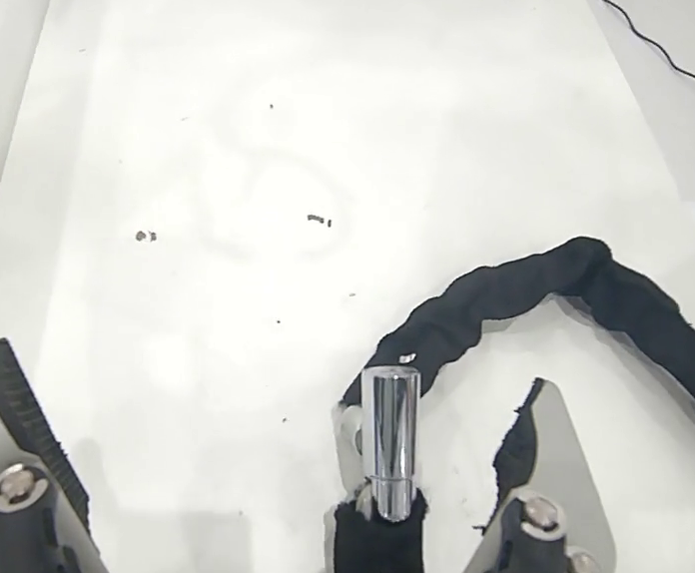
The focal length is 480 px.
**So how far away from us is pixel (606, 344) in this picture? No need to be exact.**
23 centimeters

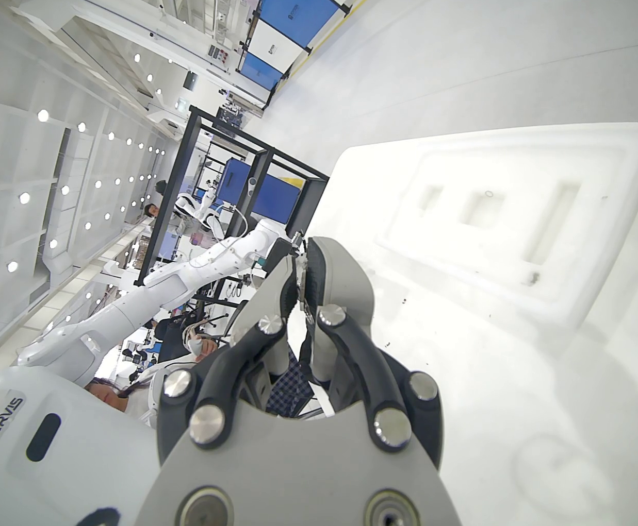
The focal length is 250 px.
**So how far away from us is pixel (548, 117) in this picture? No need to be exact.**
87 centimeters

